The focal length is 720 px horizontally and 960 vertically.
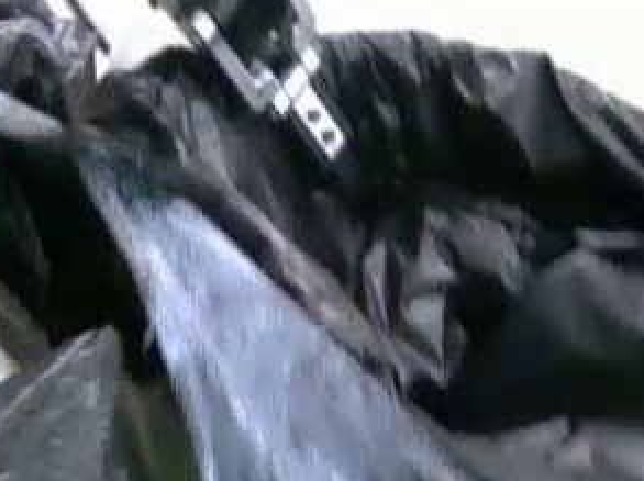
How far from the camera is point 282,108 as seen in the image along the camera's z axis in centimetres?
29.9

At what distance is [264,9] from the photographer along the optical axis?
0.900 feet

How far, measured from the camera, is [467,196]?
32.0 centimetres

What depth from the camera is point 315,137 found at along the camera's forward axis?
31.1 centimetres

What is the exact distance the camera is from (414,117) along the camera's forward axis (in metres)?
0.321

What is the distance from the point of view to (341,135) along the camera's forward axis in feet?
1.051

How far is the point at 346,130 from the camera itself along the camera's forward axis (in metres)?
0.322
